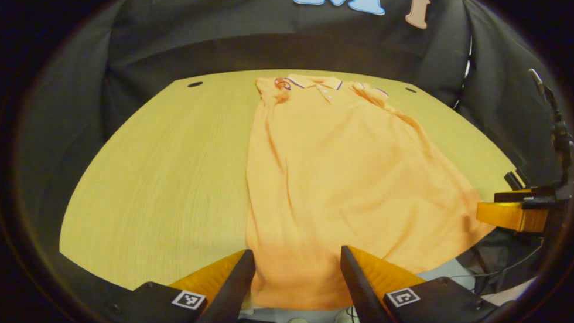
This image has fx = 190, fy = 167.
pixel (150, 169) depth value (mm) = 247
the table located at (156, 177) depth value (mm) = 234
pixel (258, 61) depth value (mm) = 669
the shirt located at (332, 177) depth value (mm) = 236
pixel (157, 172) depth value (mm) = 242
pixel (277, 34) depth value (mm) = 586
